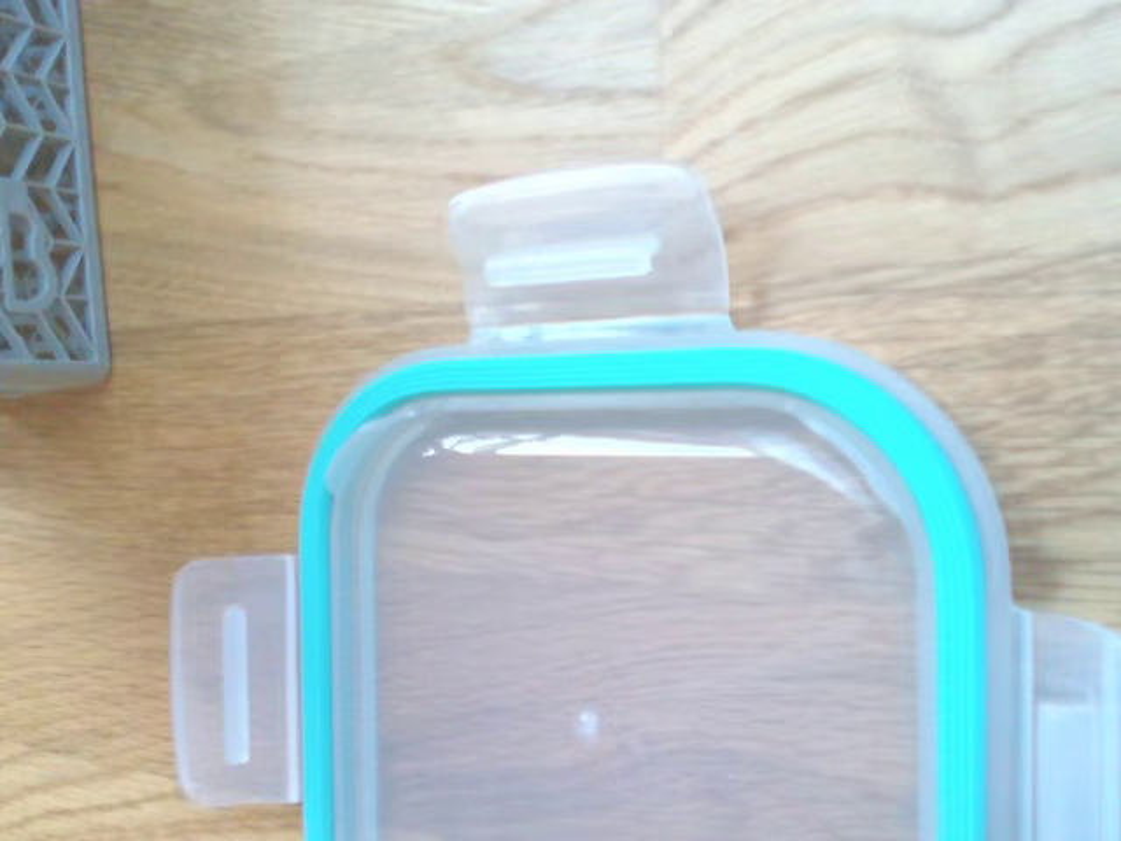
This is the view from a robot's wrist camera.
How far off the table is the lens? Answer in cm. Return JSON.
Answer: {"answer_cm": 16}
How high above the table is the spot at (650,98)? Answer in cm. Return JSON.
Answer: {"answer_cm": 0}
